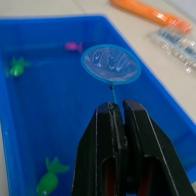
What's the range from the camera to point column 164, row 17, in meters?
0.475 meters

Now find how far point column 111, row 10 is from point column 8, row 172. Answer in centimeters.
49.8 centimeters

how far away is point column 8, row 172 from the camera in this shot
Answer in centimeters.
13.1 centimeters

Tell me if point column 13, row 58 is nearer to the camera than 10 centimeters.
no

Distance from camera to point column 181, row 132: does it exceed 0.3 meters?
no

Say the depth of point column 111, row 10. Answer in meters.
0.487 meters

